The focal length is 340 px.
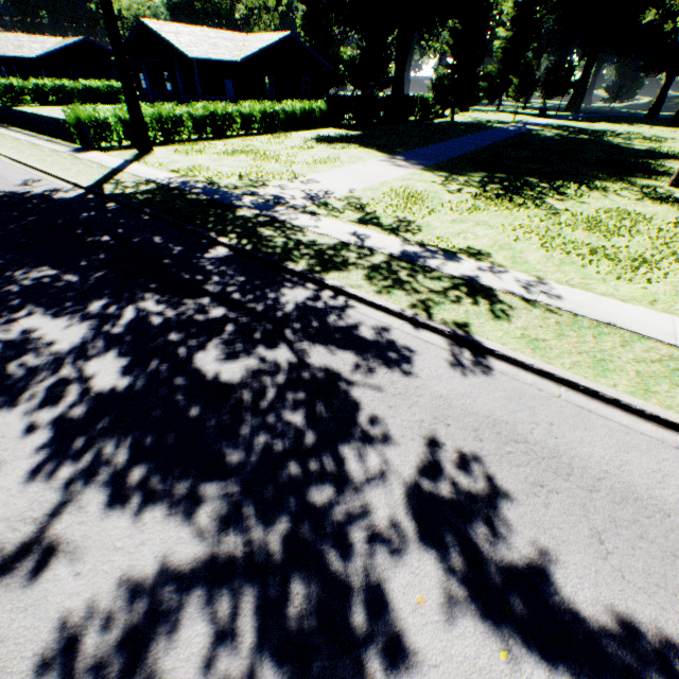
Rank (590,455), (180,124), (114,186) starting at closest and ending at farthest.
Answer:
(590,455), (114,186), (180,124)

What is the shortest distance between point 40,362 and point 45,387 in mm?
659

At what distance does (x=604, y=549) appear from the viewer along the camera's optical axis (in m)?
3.25

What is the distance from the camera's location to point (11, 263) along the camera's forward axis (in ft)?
24.7

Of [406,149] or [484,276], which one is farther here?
[406,149]

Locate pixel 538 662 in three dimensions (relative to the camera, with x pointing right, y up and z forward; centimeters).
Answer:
(152, -246, 259)

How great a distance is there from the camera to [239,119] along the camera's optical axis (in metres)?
24.9

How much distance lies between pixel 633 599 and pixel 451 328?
391 cm

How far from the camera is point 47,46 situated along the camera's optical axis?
43.0 m

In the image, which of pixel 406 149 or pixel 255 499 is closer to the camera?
pixel 255 499

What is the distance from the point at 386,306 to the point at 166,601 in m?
5.15

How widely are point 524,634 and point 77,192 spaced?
16255mm

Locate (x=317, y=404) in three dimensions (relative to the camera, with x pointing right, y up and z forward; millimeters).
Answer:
(-293, -878, 4570)

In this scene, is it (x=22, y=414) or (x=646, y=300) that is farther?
(x=646, y=300)

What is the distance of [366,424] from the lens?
4.33 m

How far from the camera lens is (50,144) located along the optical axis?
18922 millimetres

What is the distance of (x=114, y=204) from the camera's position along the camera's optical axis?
1121 centimetres

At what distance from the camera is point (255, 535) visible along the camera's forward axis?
3236 millimetres

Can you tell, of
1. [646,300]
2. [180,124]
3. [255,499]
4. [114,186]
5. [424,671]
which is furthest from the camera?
[180,124]

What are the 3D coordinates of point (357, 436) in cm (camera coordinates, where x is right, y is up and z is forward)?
(22, -120, 418)

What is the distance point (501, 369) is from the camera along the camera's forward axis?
17.3 ft

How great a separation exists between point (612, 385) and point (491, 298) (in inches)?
101

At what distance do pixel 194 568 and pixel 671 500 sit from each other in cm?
492
